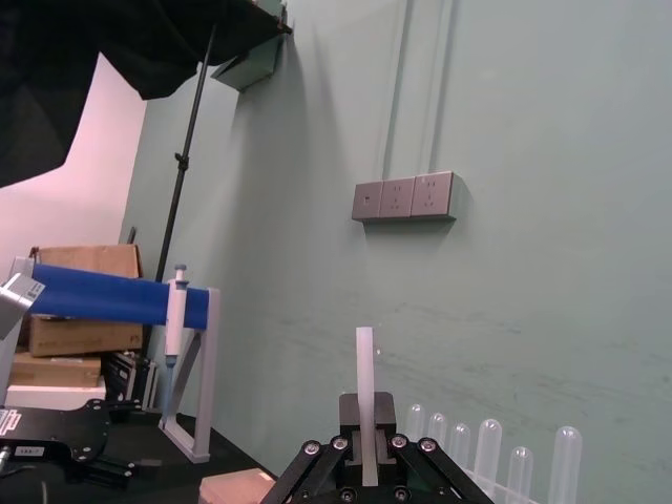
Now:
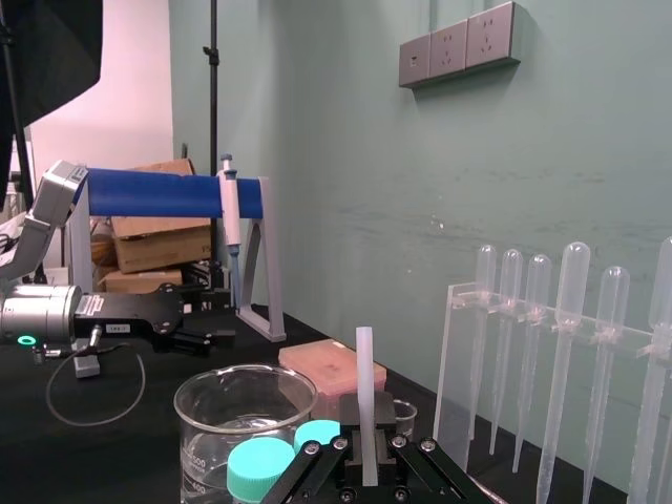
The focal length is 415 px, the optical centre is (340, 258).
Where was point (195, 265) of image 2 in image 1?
[119, 355]
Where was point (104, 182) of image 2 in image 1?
[49, 279]
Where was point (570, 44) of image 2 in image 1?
[495, 214]
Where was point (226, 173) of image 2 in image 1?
[177, 283]
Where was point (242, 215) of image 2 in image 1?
[185, 325]
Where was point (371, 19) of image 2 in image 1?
[333, 157]
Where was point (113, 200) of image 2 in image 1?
[54, 299]
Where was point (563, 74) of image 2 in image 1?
[489, 236]
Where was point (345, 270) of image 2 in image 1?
[280, 383]
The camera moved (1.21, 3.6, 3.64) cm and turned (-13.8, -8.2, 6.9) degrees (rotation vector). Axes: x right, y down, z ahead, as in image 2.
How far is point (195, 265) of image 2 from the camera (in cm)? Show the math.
In image 1: (119, 355)
Lens distortion: small
Without the rotation = (119, 355) rotated by (13.8, 8.2, -6.9) degrees = (202, 271)
Parallax in x = 202 - 195 = 7 px, too small to triangulate
Estimated depth ~ 187.0 cm
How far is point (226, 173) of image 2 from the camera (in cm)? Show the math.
In image 1: (177, 283)
Lens distortion: small
Without the rotation = (177, 283) rotated by (13.8, 8.2, -6.9) degrees = (239, 199)
Parallax in y = 199 - 173 = 26 px
Pixels from centre = 199 - 258 = -59 px
Depth = (focal length * move down - pixels from centre * move ahead) / parallax = (415 * 3.6 - (-59) * 3.64) / 26 = (1494 - (-214.76)) / 26 = 1708.76 / 26 = 65.7 cm
